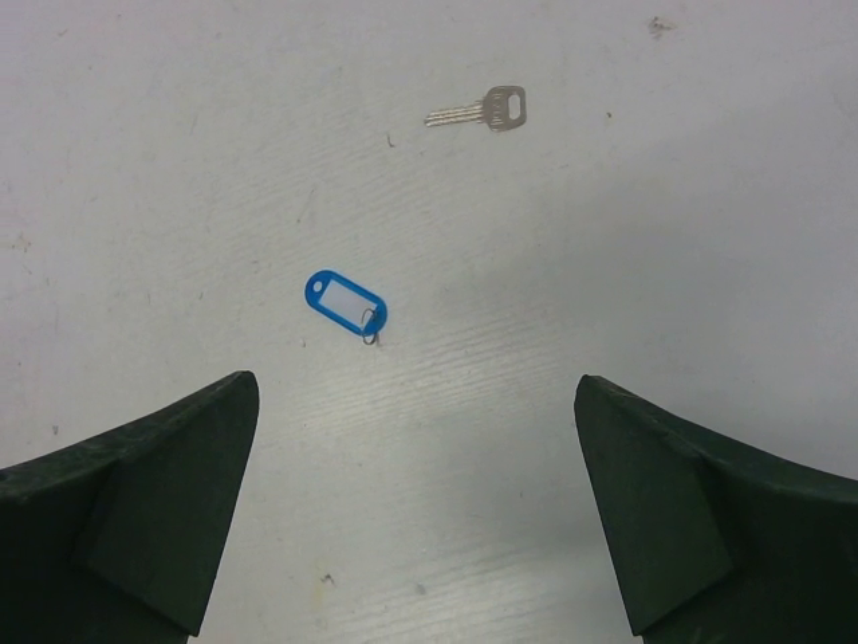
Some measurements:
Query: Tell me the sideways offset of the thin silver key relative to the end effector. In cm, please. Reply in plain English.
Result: Seen from the wrist camera, the thin silver key is offset from the fingertips by 3.9 cm right.
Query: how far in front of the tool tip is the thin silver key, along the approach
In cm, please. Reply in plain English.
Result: Measured along the approach axis, the fingertips are short of the thin silver key by 17.5 cm.
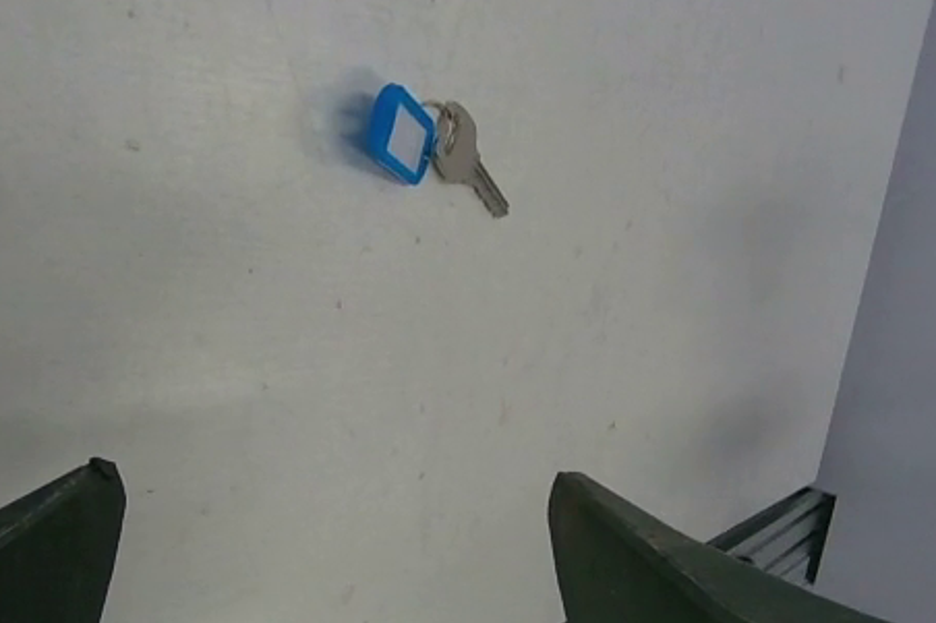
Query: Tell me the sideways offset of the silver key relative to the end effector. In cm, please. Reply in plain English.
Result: Seen from the wrist camera, the silver key is offset from the fingertips by 3.6 cm right.
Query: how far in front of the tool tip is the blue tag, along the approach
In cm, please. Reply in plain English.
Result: Measured along the approach axis, the fingertips are short of the blue tag by 13.1 cm.
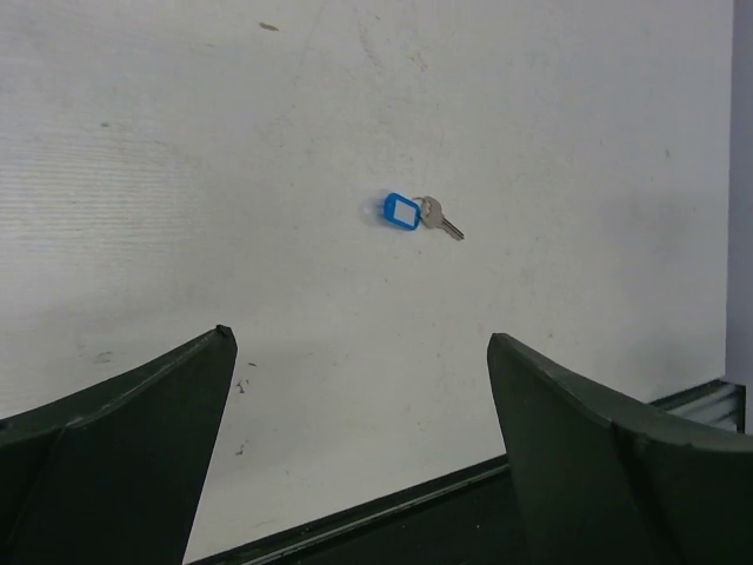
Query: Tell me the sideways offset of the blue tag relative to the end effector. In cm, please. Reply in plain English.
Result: Seen from the wrist camera, the blue tag is offset from the fingertips by 2.3 cm right.
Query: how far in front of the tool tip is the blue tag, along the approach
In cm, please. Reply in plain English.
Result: Measured along the approach axis, the fingertips are short of the blue tag by 18.9 cm.
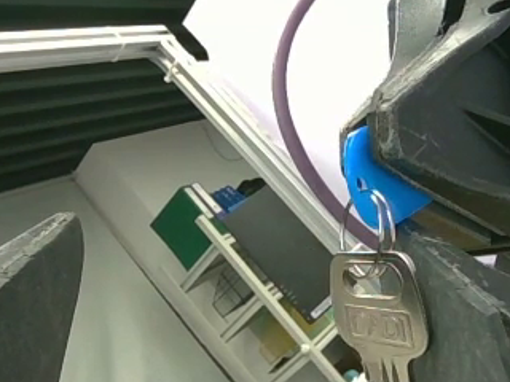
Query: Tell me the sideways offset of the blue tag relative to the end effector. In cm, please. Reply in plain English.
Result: Seen from the wrist camera, the blue tag is offset from the fingertips by 2.9 cm right.
